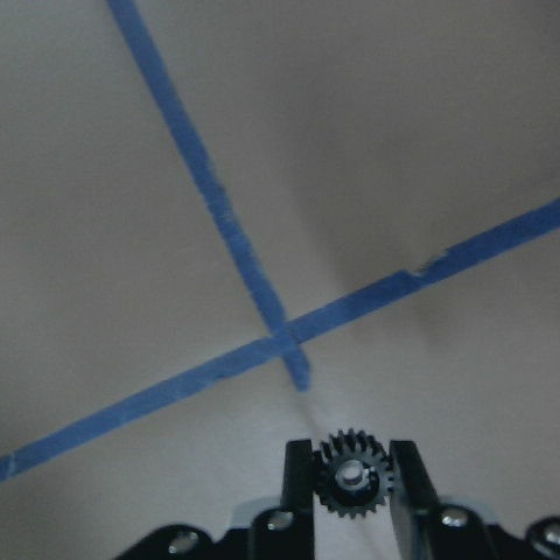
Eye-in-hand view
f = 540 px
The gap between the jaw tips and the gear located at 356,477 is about 0.4 inches.
